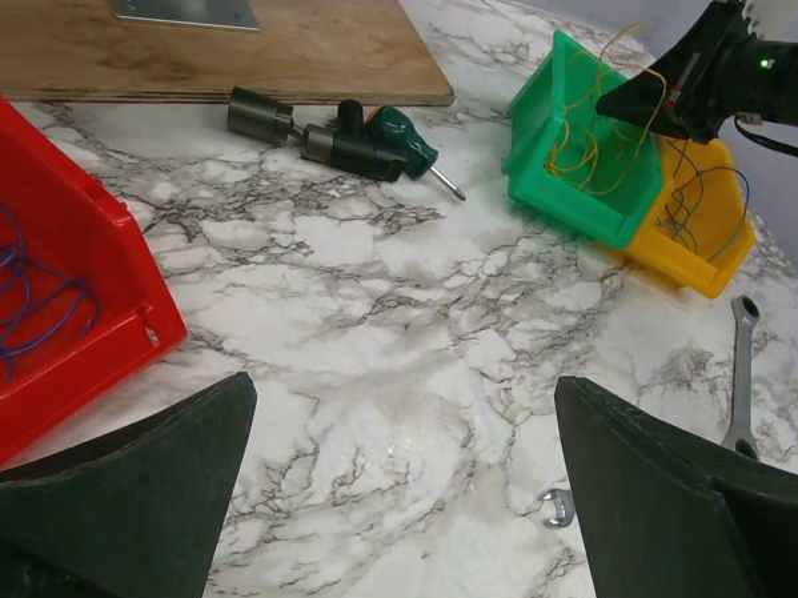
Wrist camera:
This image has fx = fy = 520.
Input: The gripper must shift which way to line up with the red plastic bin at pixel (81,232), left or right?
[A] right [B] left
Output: [B] left
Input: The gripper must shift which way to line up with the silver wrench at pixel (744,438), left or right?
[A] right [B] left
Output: [A] right
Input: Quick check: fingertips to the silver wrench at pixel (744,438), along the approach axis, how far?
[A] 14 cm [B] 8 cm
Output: [A] 14 cm
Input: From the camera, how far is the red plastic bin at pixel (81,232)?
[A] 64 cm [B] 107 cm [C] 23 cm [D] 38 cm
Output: [C] 23 cm
